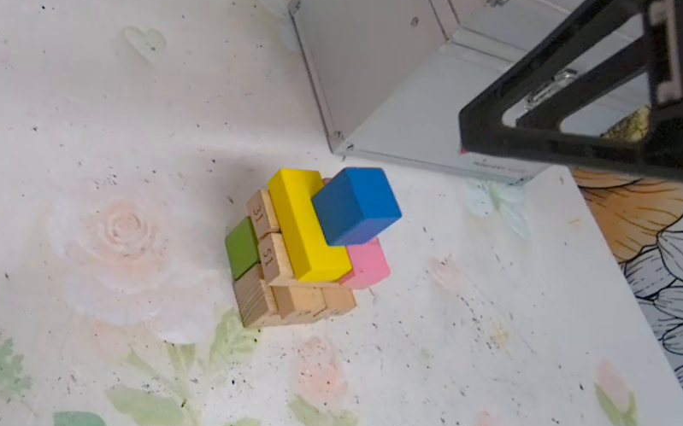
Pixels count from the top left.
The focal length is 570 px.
Q1. Is the spot at 40,218 at less than 0.1 m from the camera? Yes or no?
A1. no

Q2. Which is further off, the spot at 230,132 or the spot at 22,377?
A2. the spot at 230,132

Q3. i need the depth for the spot at 212,199
A3. 0.392 m

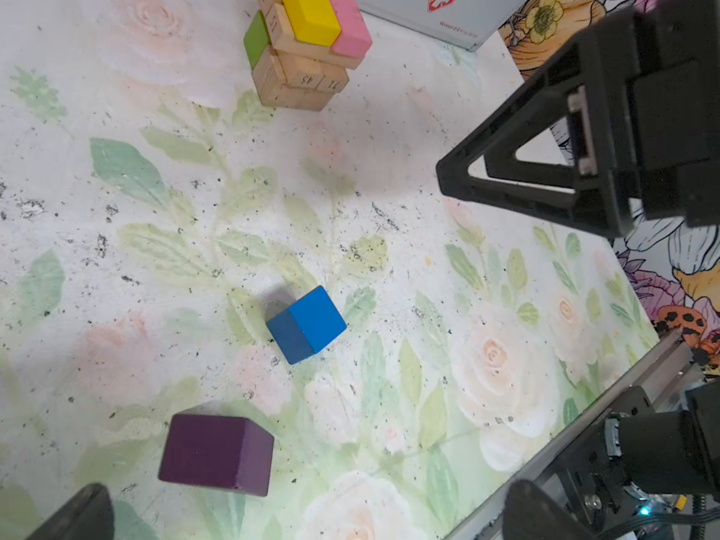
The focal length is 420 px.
Q4. Is the spot at 212,139 at less than 0.2 m from the camera? Yes or no?
A4. no

Q5. Which is further off, the spot at 636,402 or the spot at 395,498?
A5. the spot at 636,402

Q6. i need the depth for the spot at 631,403
A6. 0.480 m

